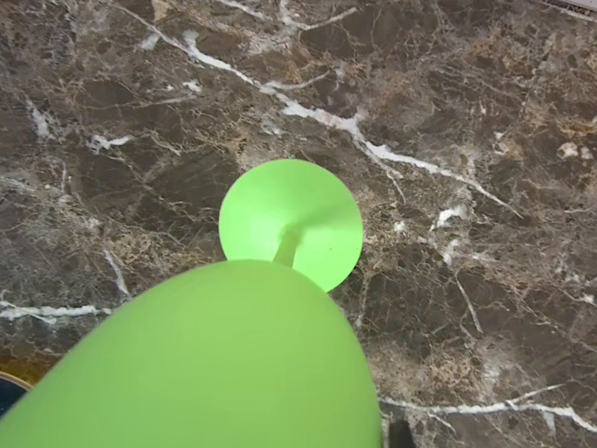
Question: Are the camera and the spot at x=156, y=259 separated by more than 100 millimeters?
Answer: Yes

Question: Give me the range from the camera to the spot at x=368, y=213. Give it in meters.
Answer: It's roughly 0.292 meters from the lens.

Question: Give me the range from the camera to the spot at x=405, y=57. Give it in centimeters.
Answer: I'd estimate 28.7 centimeters.

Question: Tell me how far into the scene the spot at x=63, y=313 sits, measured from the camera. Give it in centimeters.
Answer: Approximately 32.3 centimeters.

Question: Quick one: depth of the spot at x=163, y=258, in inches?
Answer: 12.3 inches or so.

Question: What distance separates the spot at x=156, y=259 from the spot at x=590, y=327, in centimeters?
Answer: The distance is about 33.4 centimeters.

